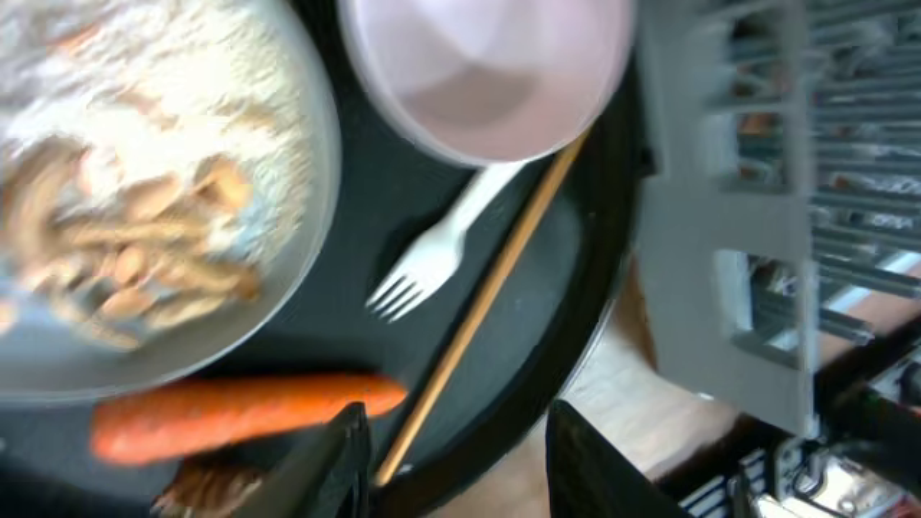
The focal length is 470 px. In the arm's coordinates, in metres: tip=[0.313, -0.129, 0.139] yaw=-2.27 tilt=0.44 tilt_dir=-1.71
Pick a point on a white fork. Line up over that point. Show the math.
White fork: at (429, 261)
Spot straight below the gripper: (347, 264)
Error right in the image ≈ 0.038 m
Error up in the image ≈ 0.001 m
Image right, in the arm's axes = (cos(yaw), sin(yaw)) = (cos(-2.27), sin(-2.27)) = (-0.644, -0.765)
Image up, in the arm's axes = (-sin(yaw), cos(yaw)) = (0.765, -0.644)
Move = error right × image right + error up × image up = 0.038 × (-0.644, -0.765) + 0.001 × (0.765, -0.644) = (-0.024, -0.030) m
New position = tip + move = (0.313, -0.129) + (-0.024, -0.030) = (0.289, -0.159) m
Distance to move = √((-0.024)² + (-0.030)²) = 0.038 m
Lined up to begin with (within 0.02 m)? 0.038 ≥ 0.02, so no
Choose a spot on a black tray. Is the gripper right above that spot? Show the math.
Black tray: at (324, 335)
Spot straight below the gripper: (347, 264)
Error right in the image ≈ -0.013 m
Error up in the image ≈ -0.036 m
Image right, in the arm's axes = (cos(yaw), sin(yaw)) = (cos(-2.27), sin(-2.27)) = (-0.644, -0.765)
Image up, in the arm's axes = (-sin(yaw), cos(yaw)) = (0.765, -0.644)
Move = error right × image right + error up × image up = -0.013 × (-0.644, -0.765) + (-0.036) × (0.765, -0.644) = (-0.019, 0.033) m
New position = tip + move = (0.313, -0.129) + (-0.019, 0.033) = (0.294, -0.096) m
Distance to move = √((-0.019)² + 0.033²) = 0.038 m
Lined up (within 0.02 m)? 0.038 ≥ 0.02, so no
